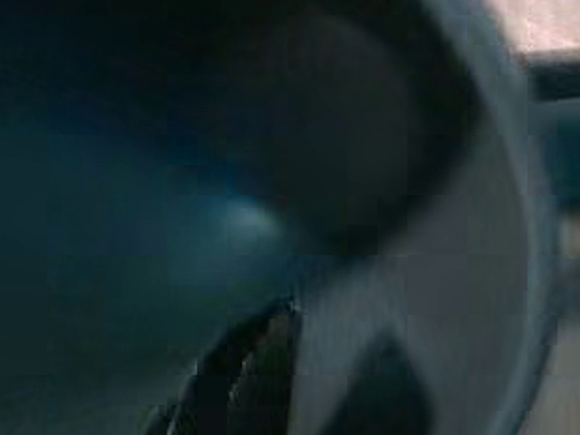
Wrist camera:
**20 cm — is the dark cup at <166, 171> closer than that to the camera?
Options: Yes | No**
Yes

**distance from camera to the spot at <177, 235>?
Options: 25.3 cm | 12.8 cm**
12.8 cm

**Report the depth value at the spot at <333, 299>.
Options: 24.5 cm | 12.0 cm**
12.0 cm

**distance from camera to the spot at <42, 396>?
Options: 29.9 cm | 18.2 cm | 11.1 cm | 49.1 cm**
11.1 cm

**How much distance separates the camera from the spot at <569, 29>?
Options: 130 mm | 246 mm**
130 mm

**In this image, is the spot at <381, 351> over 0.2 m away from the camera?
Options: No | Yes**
No

